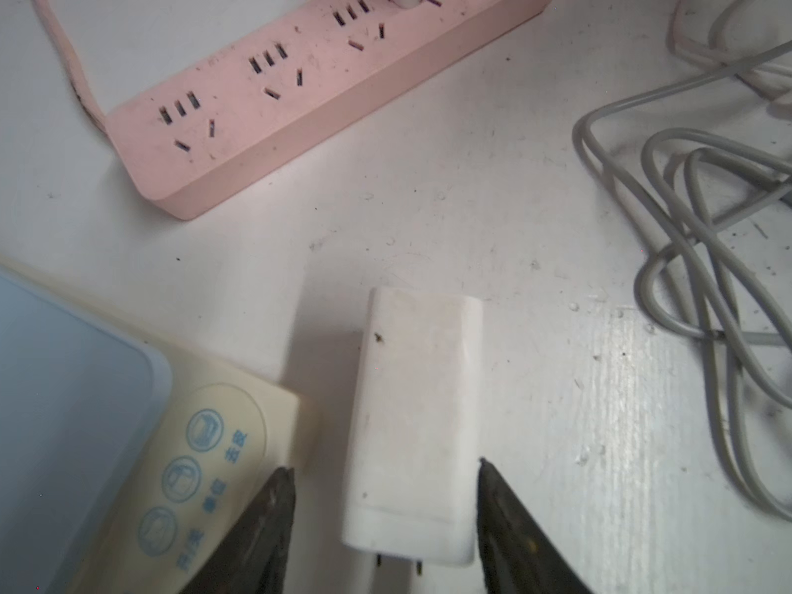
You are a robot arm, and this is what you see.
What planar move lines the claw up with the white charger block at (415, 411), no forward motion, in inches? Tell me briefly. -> I'd say 0.3 inches to the right and 1.2 inches up.
